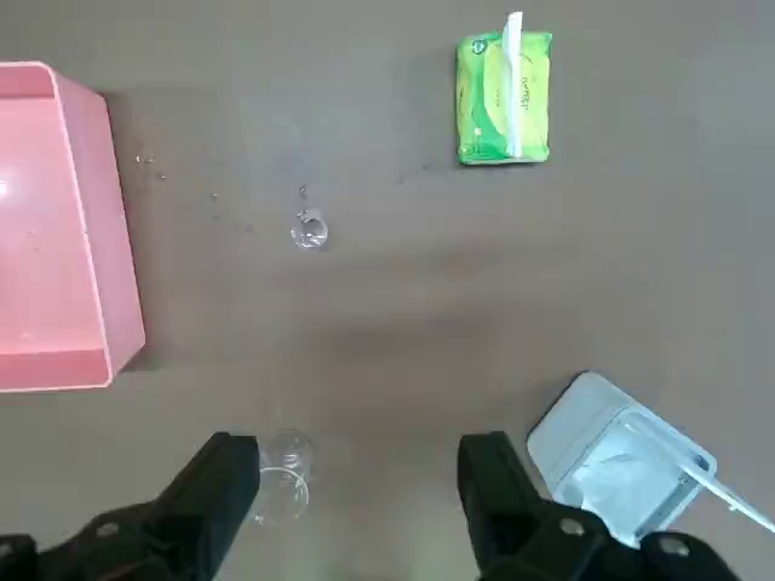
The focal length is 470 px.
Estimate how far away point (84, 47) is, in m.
0.513
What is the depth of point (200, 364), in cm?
60.3
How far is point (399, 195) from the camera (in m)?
0.565
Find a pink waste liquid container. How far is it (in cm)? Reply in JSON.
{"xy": [70, 321], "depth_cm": 57.9}
